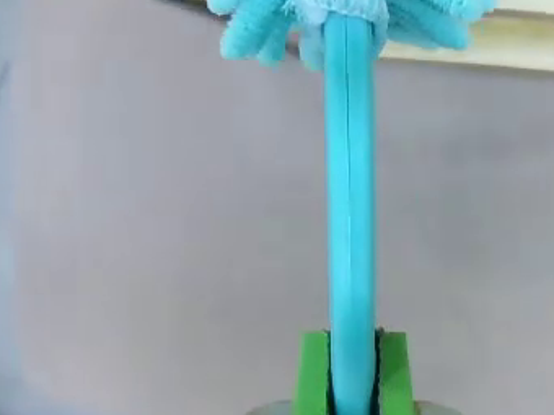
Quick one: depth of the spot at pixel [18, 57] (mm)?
624 mm.

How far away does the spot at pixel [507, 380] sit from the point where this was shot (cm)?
52.1 cm.

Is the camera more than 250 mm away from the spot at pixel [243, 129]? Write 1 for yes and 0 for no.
1

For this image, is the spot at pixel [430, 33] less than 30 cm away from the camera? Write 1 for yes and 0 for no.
1

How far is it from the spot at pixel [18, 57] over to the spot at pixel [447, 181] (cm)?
48.7 cm.

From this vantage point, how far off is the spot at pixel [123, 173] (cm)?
60.3 cm.

